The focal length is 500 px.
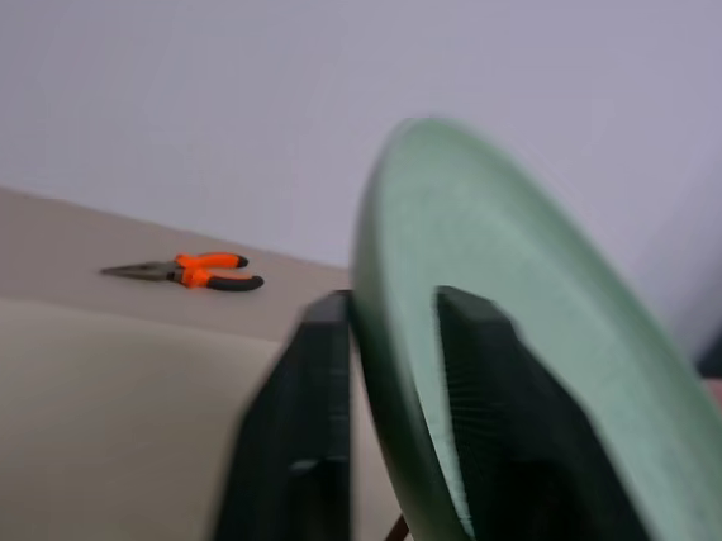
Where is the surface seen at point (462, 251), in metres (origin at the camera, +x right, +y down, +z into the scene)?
(0.036, -0.007, 0.179)

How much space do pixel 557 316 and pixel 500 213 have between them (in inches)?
2.00

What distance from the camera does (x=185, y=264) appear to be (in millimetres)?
489

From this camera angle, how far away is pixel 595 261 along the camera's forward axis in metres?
0.230

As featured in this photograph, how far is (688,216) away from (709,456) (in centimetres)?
78.8

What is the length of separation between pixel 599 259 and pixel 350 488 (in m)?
0.204

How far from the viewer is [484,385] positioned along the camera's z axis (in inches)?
2.80

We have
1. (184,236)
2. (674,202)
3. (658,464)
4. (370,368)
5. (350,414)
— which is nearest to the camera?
(350,414)

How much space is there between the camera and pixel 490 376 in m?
0.071

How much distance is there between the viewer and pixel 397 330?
8.7cm

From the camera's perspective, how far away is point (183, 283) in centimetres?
48.4

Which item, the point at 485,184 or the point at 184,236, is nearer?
the point at 485,184

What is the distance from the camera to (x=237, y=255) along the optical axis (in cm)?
54.8

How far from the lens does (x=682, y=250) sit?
2.928ft

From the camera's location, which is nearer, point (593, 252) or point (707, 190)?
point (593, 252)

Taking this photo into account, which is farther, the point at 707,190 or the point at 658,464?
the point at 707,190

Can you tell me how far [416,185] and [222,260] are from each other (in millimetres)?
402

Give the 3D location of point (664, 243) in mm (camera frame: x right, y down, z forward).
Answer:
(525, -46, 870)

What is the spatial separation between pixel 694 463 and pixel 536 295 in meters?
0.091

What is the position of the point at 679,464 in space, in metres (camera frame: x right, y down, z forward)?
(0.126, 0.077, 0.200)

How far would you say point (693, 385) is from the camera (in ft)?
0.704

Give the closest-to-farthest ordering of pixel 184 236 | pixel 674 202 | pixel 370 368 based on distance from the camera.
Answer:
pixel 370 368, pixel 184 236, pixel 674 202

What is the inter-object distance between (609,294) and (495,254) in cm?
7.0
